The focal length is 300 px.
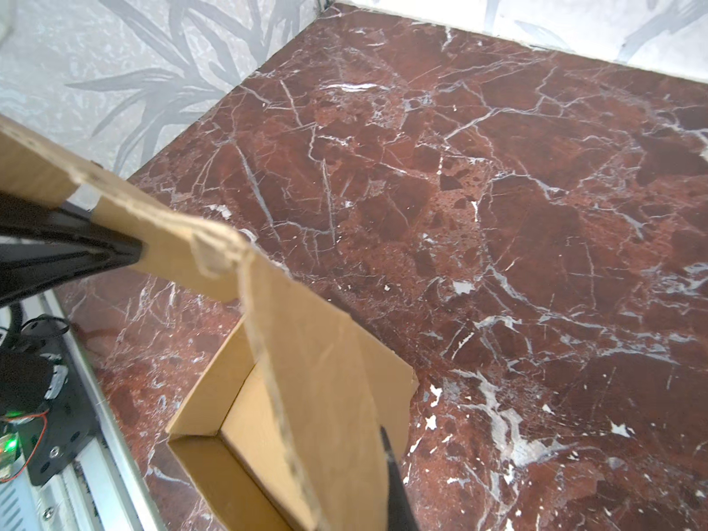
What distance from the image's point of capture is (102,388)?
1.148 feet

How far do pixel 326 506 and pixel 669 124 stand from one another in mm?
493

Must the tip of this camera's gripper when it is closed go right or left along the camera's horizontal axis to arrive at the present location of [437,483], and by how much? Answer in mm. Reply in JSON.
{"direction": "right", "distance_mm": 66}

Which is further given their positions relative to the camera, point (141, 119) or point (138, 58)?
point (141, 119)

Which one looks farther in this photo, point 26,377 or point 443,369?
point 26,377

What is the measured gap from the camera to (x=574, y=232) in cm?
30.2

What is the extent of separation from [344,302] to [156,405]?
0.738 ft

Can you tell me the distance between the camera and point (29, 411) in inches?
13.14

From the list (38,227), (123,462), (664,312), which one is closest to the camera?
(38,227)

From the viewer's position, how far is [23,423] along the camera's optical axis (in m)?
0.340

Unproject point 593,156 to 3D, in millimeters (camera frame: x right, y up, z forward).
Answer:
(274, 116, 334)

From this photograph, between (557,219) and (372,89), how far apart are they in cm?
33.1

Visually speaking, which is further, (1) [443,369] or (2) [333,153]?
(2) [333,153]

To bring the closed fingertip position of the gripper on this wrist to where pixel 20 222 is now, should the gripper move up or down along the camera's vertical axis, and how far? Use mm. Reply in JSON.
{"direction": "up", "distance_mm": 69}

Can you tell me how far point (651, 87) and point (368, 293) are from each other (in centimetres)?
41.9

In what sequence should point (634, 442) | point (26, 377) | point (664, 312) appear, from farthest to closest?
point (26, 377), point (664, 312), point (634, 442)

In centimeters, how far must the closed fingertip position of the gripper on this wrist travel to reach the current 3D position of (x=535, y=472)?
21.6

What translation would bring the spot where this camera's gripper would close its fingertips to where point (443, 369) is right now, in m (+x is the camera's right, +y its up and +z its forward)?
(0.081, -0.039, 0.179)

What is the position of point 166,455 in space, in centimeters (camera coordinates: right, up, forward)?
(-18.4, -17.6, 29.9)

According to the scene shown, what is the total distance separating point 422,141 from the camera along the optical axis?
405mm

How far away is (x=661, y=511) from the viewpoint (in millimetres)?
201

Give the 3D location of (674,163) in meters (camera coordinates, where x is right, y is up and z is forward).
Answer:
(0.340, 0.101, 0.309)

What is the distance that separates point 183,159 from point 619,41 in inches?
26.34

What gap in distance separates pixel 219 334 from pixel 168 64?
0.505m

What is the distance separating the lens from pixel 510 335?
0.897 feet

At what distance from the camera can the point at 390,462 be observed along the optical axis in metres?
0.075

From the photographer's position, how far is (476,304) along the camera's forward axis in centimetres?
29.3
